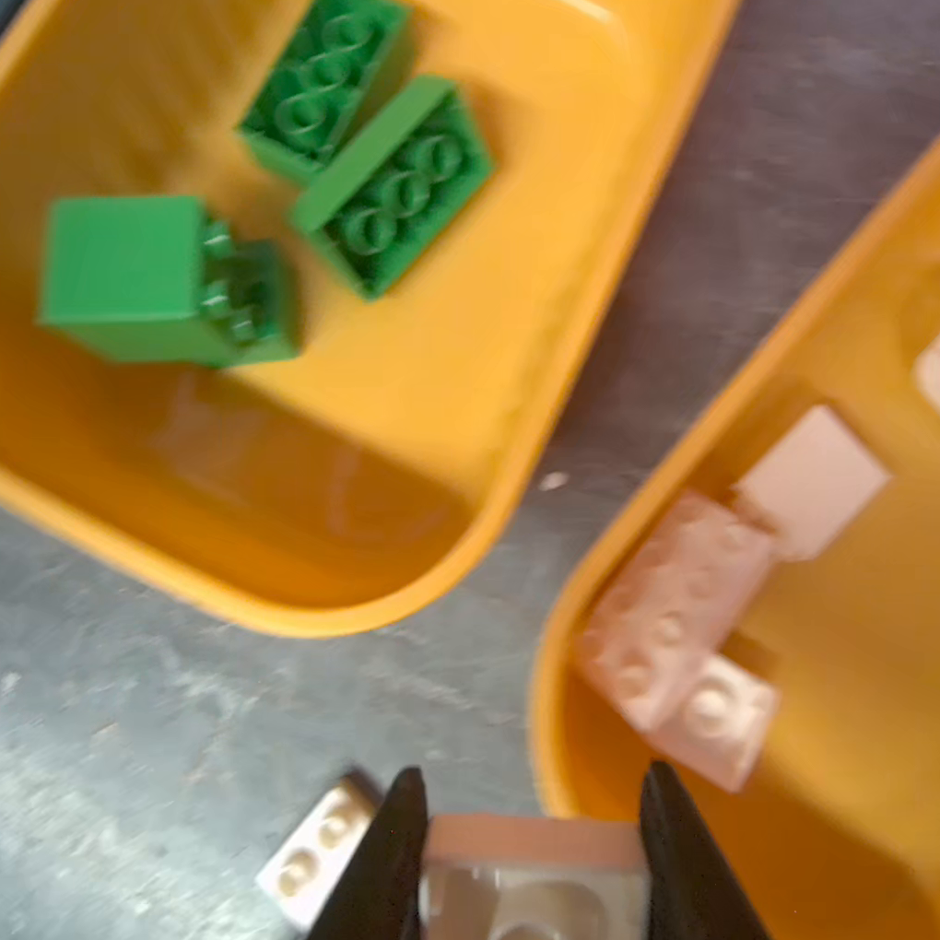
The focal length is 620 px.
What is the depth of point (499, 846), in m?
0.077
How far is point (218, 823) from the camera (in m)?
0.192
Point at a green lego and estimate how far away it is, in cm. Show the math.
Position in the image: (412, 167)
Endpoints: (328, 260), (467, 110)
Apparent size = sqrt((467 - 328)**2 + (260 - 110)**2) = 205 px
Real size ~ 6.5 cm
Depth = focal length * real size / apparent size = 620 * 6.5 / 205 = 19.7 cm
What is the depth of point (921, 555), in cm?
21.6
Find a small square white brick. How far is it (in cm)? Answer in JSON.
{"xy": [817, 475], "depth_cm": 20.1}
